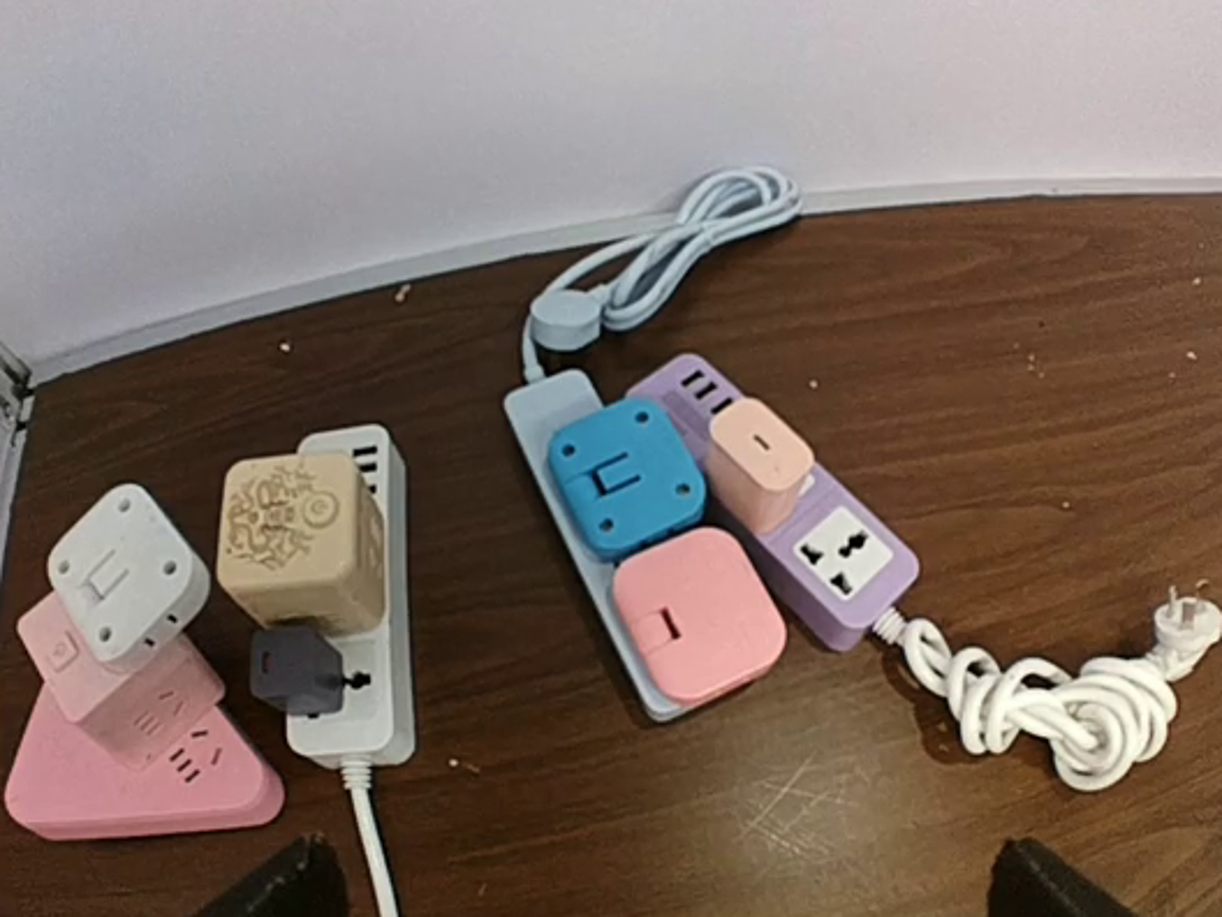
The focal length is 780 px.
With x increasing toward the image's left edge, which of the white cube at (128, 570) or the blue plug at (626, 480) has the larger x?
the white cube

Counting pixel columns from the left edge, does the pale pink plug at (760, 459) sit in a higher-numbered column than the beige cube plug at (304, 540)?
yes

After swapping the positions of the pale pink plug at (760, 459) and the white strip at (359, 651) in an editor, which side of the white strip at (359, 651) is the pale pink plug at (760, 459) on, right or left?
left

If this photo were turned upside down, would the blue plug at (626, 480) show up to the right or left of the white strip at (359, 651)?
left

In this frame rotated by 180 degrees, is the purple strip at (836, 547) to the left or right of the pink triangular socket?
left

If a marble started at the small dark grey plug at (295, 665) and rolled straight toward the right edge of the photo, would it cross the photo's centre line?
yes

